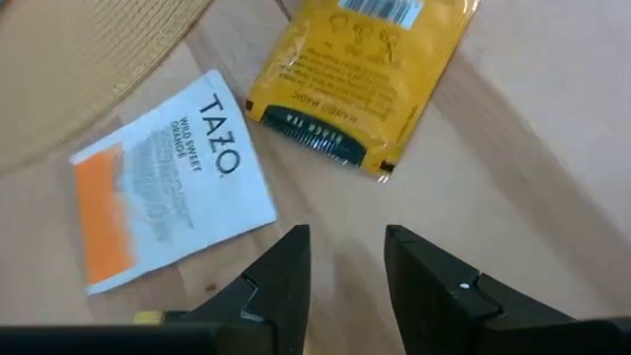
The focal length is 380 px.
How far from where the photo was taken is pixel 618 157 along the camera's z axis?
0.113 metres

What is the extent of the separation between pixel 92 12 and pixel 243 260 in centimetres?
15.4

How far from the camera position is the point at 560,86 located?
12.3cm

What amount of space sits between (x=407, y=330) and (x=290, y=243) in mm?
34

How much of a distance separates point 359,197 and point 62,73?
163mm

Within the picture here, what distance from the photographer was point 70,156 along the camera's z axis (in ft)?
0.575

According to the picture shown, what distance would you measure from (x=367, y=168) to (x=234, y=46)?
0.081 m

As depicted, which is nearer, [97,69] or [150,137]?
[150,137]

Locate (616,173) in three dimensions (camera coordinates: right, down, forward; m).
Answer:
(0.089, -0.001, 0.112)

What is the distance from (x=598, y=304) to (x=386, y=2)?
0.120m

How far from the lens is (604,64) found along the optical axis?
0.396 feet

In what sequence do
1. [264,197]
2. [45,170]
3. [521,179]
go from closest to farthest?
[521,179] < [264,197] < [45,170]

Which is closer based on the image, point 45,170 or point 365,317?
point 365,317

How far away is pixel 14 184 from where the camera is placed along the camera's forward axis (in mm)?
182

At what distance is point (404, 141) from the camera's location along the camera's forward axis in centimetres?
13.1

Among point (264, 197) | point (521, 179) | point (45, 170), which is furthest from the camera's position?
point (45, 170)

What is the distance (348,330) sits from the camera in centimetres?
12.3

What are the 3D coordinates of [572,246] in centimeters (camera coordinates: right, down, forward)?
(7.5, 2.0, 11.1)

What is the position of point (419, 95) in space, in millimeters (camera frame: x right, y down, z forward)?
(36, -28, 132)

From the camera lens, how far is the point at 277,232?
0.453ft

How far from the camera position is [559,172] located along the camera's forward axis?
0.117 metres

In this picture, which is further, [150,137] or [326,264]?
[150,137]

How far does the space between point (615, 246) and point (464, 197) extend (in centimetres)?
4.3
